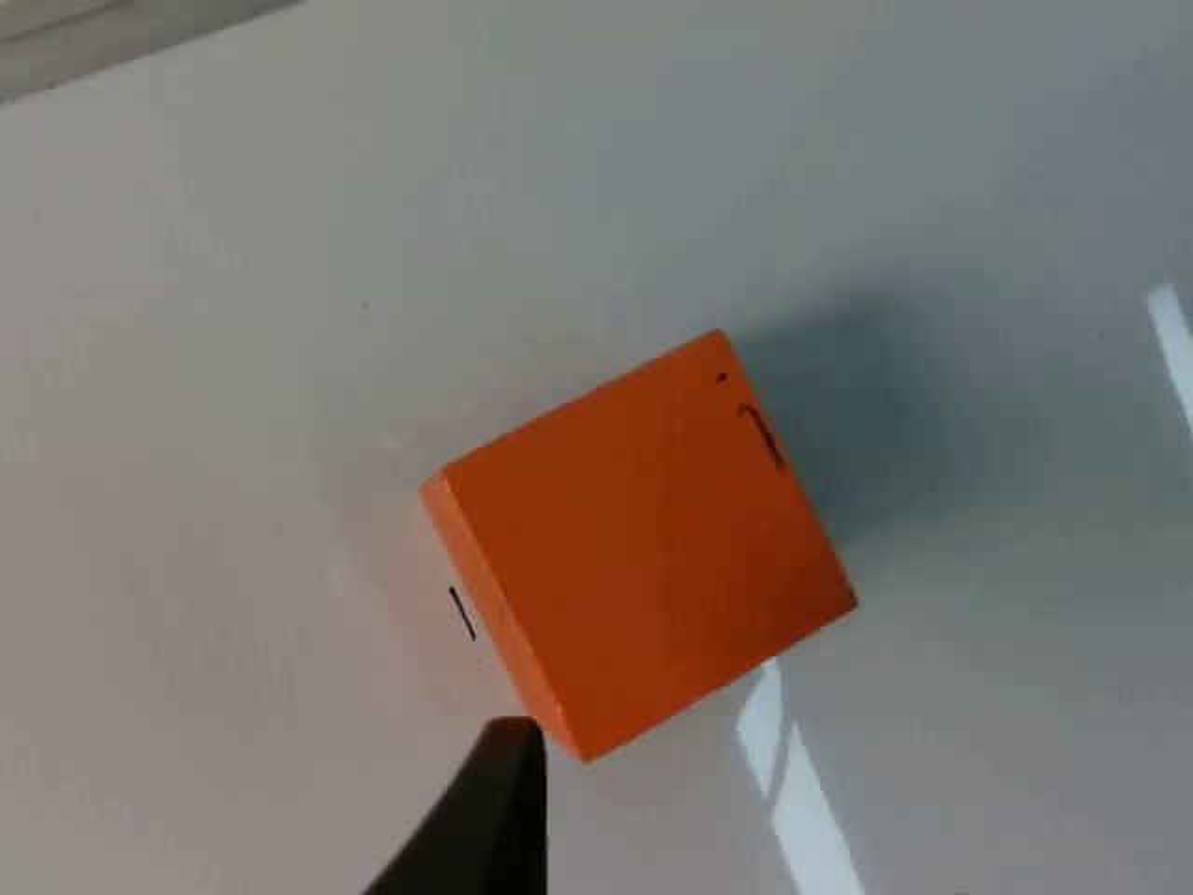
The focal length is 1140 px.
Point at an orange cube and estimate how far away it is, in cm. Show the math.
Location: (640, 549)
Edges: (567, 403), (710, 690)
Apparent span = √((710 - 567)² + (690 - 403)²) = 321 px
Physical span ≈ 5.0 cm
Depth = focal length × physical span / apparent span = 1140 × 5.0 / 321 = 17.8 cm
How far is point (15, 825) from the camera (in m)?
0.21
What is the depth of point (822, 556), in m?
0.18
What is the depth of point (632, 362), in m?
0.24
